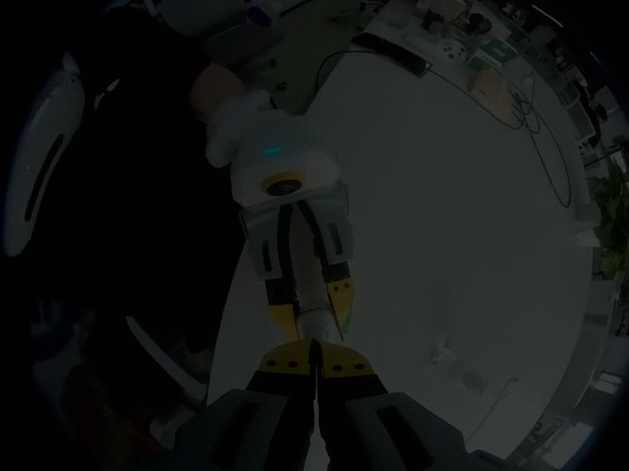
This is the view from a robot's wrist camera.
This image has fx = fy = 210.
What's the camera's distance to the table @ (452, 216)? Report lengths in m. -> 0.249m
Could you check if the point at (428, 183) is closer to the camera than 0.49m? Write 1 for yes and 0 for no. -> 1
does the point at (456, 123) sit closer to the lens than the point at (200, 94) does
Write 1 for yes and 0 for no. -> 0
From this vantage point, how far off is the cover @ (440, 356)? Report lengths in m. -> 0.234m
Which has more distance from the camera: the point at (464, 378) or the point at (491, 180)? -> the point at (491, 180)
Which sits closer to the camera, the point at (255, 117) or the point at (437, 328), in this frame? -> the point at (255, 117)
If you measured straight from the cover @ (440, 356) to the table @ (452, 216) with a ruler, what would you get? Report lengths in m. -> 0.202m
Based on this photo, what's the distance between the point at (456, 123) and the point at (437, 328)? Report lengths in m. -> 0.332m
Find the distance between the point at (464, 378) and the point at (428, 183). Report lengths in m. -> 0.257m
